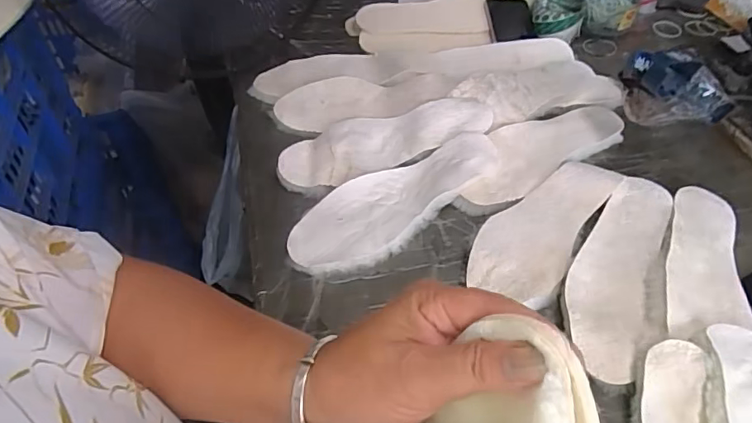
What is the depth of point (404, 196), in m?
0.584
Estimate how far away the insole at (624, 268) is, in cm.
54.5
